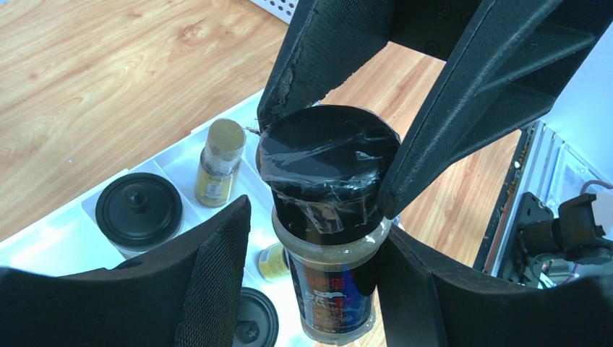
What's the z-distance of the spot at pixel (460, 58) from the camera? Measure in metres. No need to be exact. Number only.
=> 0.07
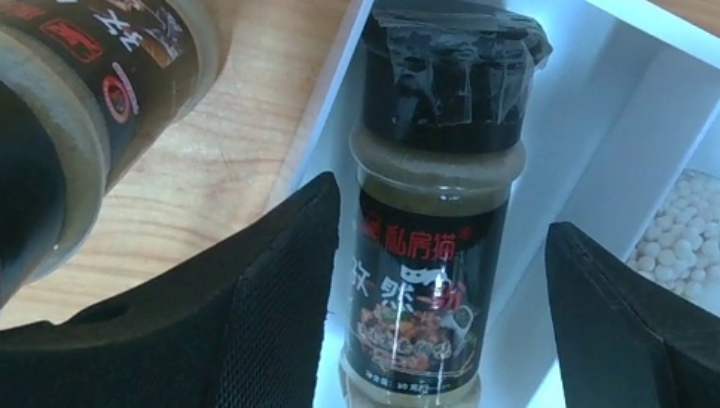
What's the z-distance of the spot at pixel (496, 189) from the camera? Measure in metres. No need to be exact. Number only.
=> 0.14
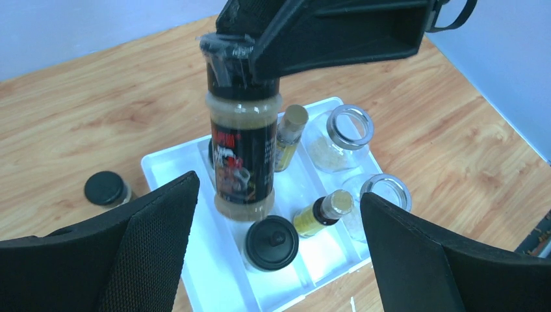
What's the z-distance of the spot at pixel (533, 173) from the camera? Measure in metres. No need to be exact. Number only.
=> 0.58
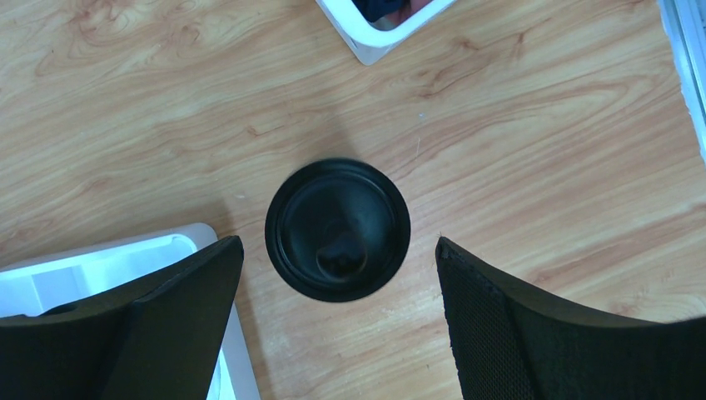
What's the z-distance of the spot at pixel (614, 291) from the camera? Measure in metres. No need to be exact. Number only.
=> 0.28
